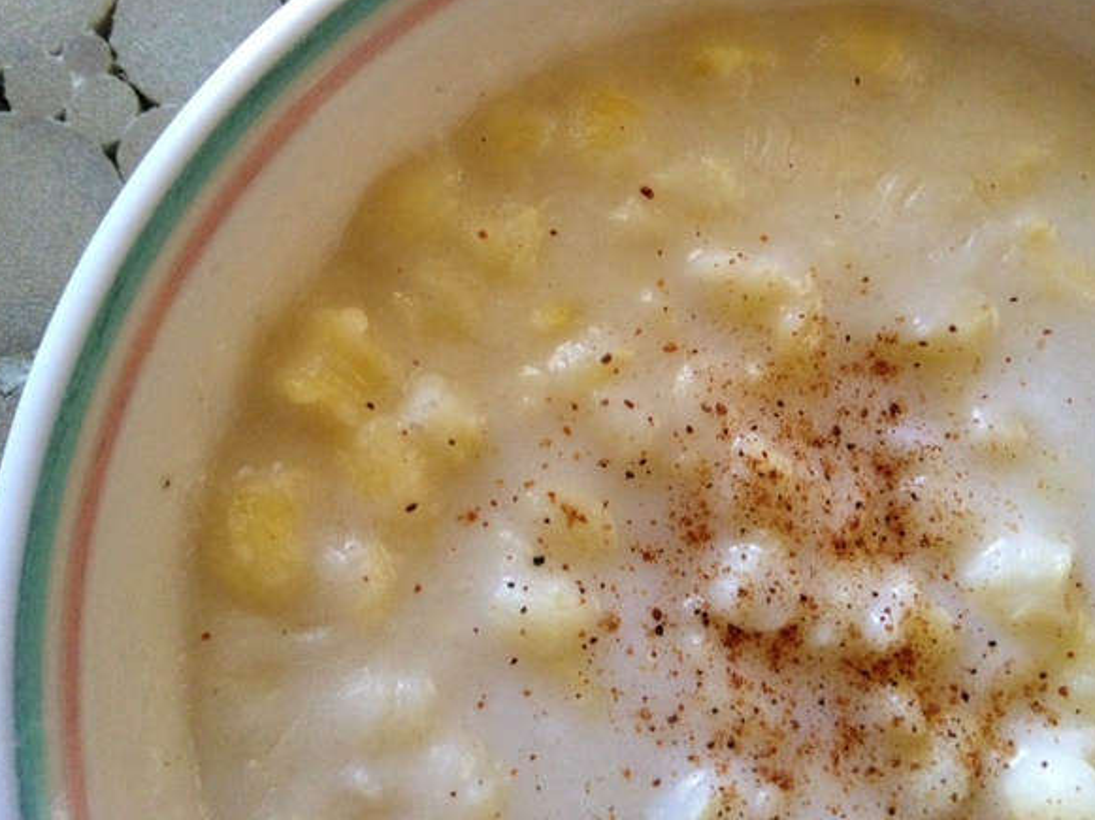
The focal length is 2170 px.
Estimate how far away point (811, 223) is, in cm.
21.0
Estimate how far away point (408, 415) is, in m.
0.199
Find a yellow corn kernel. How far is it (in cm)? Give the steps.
Position in the image: (261, 541)
Edge pixels: (257, 475), (262, 609)
Size in the image = √((262 - 257)² + (609 - 475)²) = 134 px
Actual size ≈ 1.2 cm
Depth = focal length × actual size / size in the image = 2170 × 1.2 / 134 = 19.4 cm
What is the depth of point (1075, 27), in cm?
21.4
